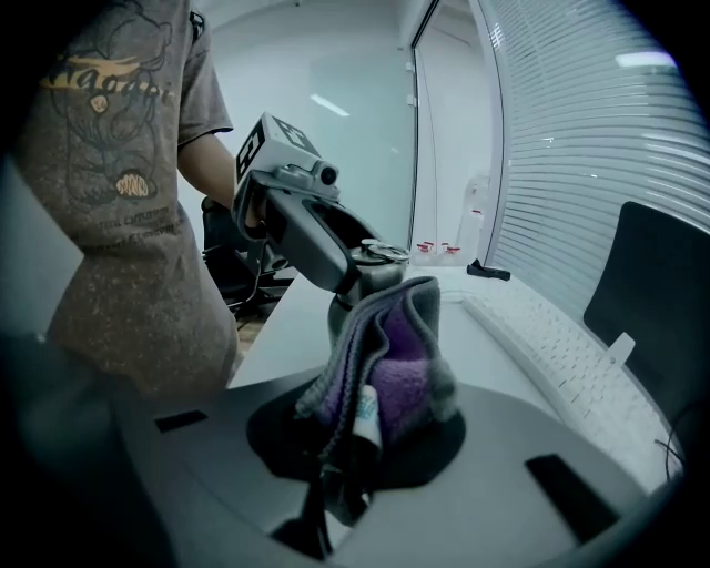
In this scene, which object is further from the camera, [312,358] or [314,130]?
[314,130]

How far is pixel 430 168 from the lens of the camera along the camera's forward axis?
1.31m

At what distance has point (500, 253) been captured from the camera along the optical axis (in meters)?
0.45

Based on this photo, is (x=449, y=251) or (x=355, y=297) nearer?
(x=355, y=297)

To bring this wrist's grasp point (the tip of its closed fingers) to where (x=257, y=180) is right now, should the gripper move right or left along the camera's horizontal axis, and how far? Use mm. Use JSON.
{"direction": "left", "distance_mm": 67}

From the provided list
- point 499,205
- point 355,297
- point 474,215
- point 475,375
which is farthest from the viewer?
point 474,215

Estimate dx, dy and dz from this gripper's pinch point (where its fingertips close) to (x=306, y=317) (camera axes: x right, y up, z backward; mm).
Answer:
(-77, -3, -157)

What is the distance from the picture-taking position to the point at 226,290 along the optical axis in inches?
38.27

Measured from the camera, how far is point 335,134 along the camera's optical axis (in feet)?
3.64

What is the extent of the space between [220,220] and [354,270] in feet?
6.28

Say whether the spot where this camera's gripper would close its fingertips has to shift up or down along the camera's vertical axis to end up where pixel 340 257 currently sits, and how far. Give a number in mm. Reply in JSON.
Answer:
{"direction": "up", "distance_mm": 67}

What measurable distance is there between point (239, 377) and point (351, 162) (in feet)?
5.04

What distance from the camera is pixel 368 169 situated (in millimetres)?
1226

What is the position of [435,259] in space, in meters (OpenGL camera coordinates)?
(0.774, 0.244, -1.589)

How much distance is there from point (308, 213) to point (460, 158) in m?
1.97

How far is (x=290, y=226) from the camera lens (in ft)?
0.32

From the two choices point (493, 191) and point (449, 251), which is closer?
point (493, 191)

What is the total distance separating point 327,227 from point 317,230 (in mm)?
11

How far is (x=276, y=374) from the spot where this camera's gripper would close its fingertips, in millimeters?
115

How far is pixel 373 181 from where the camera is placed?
1271mm

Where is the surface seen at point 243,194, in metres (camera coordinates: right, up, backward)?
(-0.094, 0.072, -0.112)

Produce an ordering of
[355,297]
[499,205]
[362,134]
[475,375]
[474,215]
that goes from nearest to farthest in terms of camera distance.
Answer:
[355,297] < [475,375] < [499,205] < [362,134] < [474,215]

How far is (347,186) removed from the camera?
131.9 centimetres

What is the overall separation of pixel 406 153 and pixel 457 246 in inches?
42.70

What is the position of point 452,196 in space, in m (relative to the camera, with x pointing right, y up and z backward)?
(0.940, 0.868, -1.448)

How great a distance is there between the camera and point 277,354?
193 millimetres

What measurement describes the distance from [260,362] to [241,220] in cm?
16.4
